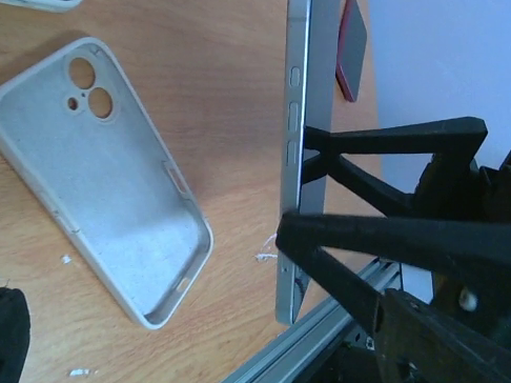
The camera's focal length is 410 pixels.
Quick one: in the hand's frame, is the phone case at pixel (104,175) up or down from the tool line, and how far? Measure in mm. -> 25 mm down
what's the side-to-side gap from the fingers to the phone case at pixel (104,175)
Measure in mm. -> 51 mm left
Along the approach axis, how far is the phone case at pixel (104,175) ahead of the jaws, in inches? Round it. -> 5 in
